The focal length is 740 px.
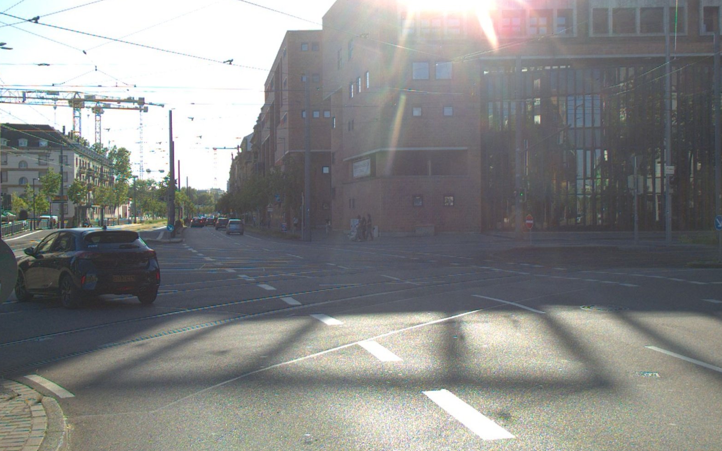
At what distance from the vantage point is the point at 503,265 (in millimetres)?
22777

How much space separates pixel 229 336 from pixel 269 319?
6.67 ft

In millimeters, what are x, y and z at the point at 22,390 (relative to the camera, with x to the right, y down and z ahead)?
(-3226, 1501, 7072)

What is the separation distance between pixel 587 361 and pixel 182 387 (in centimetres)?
427

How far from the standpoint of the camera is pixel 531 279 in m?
17.7

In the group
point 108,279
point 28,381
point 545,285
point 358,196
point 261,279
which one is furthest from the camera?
point 358,196

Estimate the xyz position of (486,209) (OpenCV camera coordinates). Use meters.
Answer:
(9.78, -1.22, 57.53)

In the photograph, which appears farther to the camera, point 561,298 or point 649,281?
point 649,281

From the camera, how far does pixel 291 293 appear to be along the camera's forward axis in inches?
628

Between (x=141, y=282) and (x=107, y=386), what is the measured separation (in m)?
6.56

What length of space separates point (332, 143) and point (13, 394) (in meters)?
67.3

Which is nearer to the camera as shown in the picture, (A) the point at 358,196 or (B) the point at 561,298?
(B) the point at 561,298

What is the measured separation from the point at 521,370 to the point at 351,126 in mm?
59216

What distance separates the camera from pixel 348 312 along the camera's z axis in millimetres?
12237

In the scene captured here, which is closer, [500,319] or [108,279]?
[500,319]

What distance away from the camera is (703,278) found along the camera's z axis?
55.3ft

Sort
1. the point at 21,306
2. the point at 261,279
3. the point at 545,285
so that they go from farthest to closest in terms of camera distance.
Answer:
the point at 261,279, the point at 545,285, the point at 21,306

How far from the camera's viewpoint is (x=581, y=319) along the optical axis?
11.1 meters

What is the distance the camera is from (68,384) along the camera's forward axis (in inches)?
290

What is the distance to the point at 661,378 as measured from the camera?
711 cm

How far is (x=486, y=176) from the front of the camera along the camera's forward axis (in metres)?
57.4

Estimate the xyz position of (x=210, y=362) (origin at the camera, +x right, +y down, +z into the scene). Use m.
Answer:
(-1.63, 1.43, 8.08)

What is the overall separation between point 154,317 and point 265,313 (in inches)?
74.1
